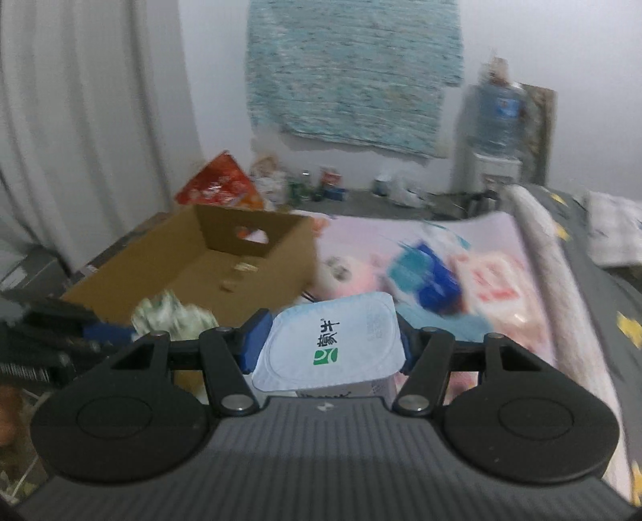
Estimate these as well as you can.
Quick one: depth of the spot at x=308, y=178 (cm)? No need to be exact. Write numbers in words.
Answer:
one hundred ninety-two centimetres
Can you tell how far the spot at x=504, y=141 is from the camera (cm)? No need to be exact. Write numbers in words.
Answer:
one hundred thirty-one centimetres
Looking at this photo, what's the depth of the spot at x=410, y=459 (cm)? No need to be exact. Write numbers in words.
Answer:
four centimetres
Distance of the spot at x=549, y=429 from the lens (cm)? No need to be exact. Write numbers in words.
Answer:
four centimetres
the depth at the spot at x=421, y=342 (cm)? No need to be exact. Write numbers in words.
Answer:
ten centimetres
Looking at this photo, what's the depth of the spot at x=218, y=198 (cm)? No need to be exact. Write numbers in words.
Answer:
one hundred fifty-three centimetres
